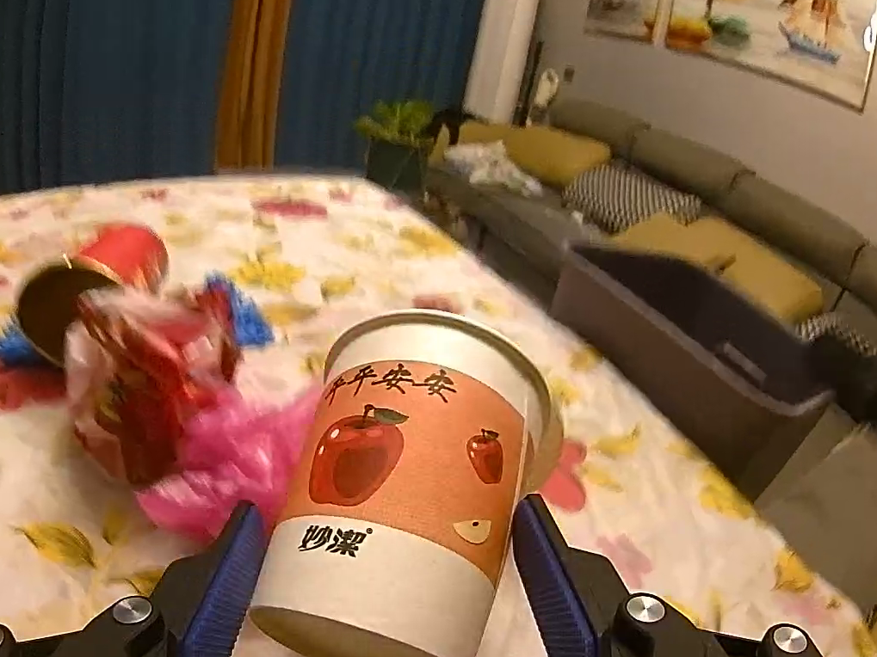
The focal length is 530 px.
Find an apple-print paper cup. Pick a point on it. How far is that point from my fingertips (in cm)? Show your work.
Where the fingertips would meet: at (388, 517), depth ~ 13.1 cm
Apple-print paper cup: at (405, 487), depth ~ 10.3 cm
Ahead = object depth - fingertip depth = 10.3 - 13.1 = -2.8 cm
Right of the fingertips ~ 0.3 cm
Down from the fingertips ~ -1.4 cm
Distance = sqrt(ahead**2 + right**2 + down**2) = sqrt((-2.8)**2 + 0.3**2 + (-1.4)**2) = 3.1 cm
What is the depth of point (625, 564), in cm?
20.9
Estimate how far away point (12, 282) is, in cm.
32.0
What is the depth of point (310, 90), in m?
2.867
